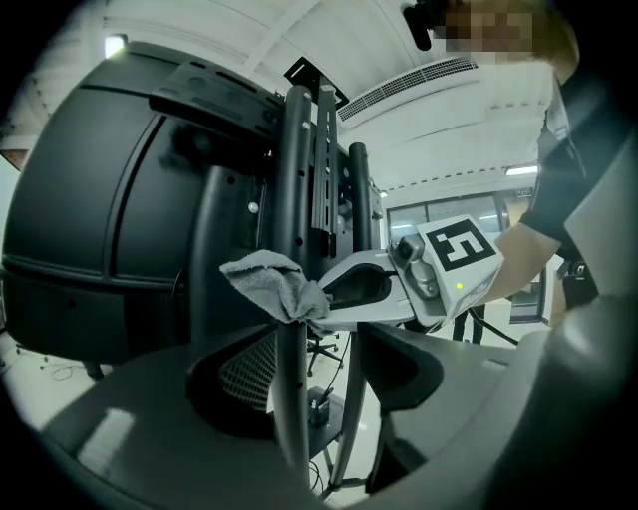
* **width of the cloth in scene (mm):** 50
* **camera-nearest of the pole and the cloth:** cloth
